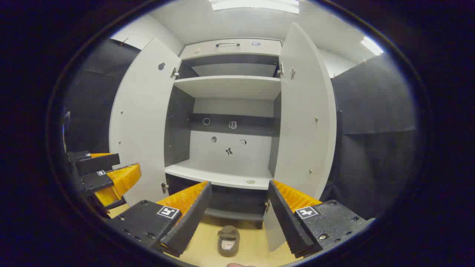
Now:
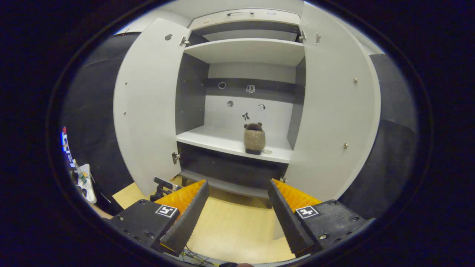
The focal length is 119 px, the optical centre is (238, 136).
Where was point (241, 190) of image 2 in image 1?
[229, 218]
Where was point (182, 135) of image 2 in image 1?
[170, 168]
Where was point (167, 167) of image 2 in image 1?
[157, 195]
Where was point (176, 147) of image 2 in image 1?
[165, 178]
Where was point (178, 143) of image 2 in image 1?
[166, 175]
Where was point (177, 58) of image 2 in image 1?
[167, 90]
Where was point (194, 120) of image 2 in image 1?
[180, 154]
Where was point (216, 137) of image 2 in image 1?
[201, 169]
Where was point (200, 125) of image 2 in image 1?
[186, 159]
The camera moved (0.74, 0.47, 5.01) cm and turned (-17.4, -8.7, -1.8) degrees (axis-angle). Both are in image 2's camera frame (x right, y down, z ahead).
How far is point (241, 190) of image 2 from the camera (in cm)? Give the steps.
In image 1: (229, 218)
Lens distortion: too large to triangulate
Depth by eye ≈ 44.5 cm
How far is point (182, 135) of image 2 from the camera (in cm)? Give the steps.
In image 1: (170, 168)
Lens distortion: too large to triangulate
Depth by eye ≈ 49.2 cm
